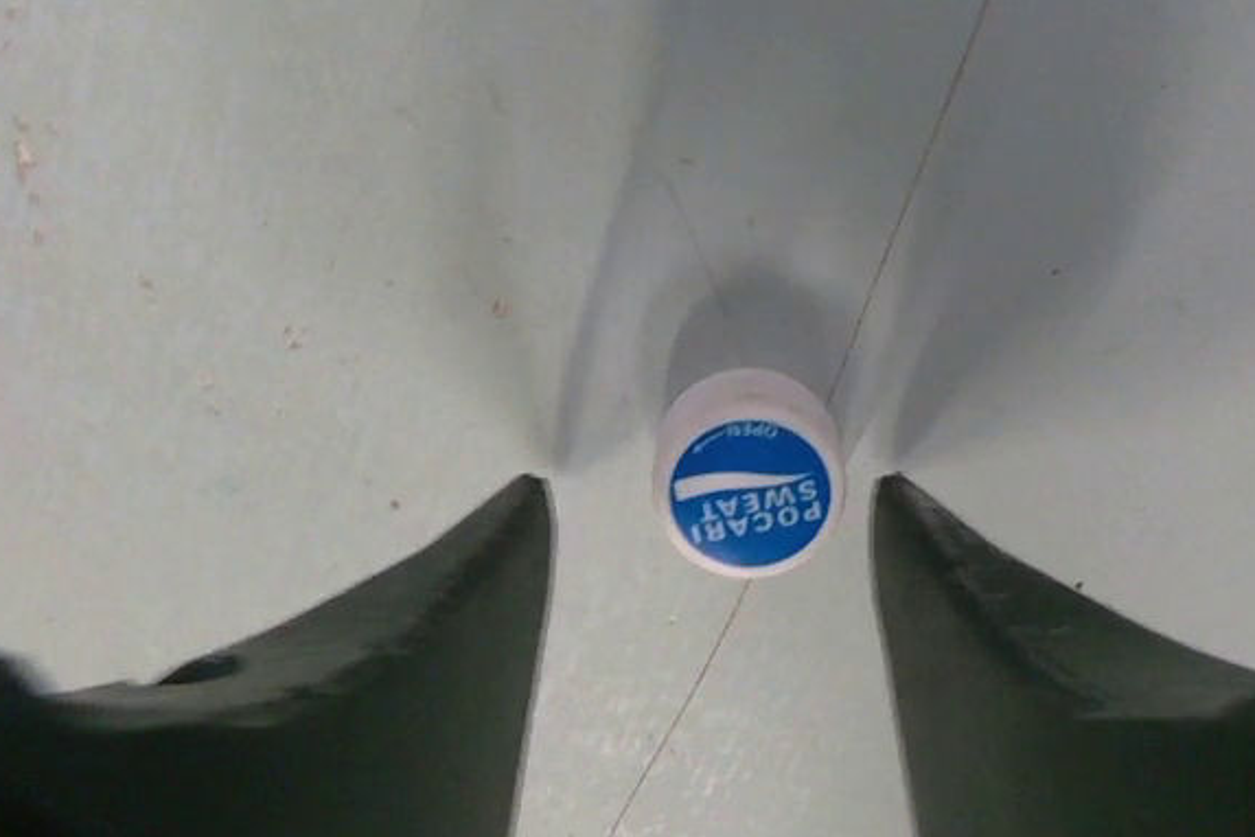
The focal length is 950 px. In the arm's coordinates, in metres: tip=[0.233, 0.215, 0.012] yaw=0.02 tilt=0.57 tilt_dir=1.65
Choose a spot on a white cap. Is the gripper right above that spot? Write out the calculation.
White cap: pixel (747, 443)
Spot straight below the gripper: (708, 498)
Gap right in the picture ~ 0.006 m
Gap up in the picture ~ 0.012 m
Picture right, in the arm's axes = (cos(yaw), sin(yaw)) = (cos(0.02), sin(0.02)) = (1.000, 0.020)
Picture up, in the arm's axes = (-sin(yaw), cos(yaw)) = (-0.020, 1.000)
Move = gap right * picture right + gap up * picture up = 0.006 * (1.000, 0.020) + 0.012 * (-0.020, 1.000) = (0.006, 0.012) m
Goal = tip + move = (0.233, 0.215) + (0.006, 0.012) = (0.239, 0.227) m
Length of the move = sqrt(0.006**2 + 0.012**2) = 0.013 m
Lined up (within 0.02 m)? 0.013 < 0.02, so yes
